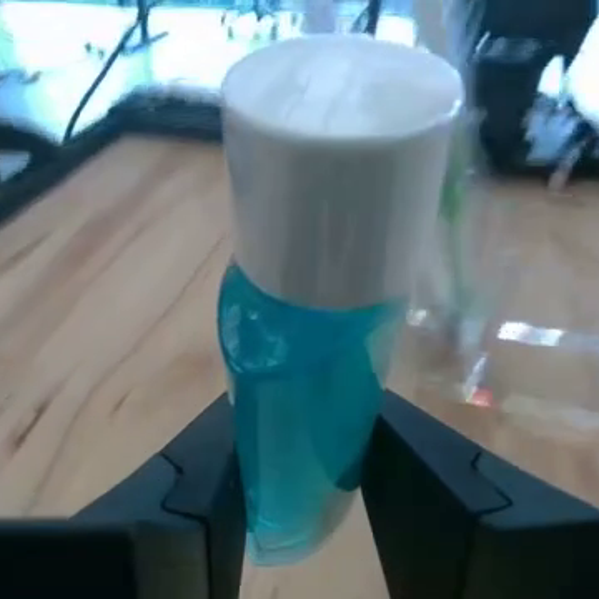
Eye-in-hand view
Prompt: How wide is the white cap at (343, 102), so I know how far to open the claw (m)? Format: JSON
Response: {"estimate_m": 0.020}

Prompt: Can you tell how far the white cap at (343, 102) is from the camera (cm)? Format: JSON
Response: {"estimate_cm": 4.6}

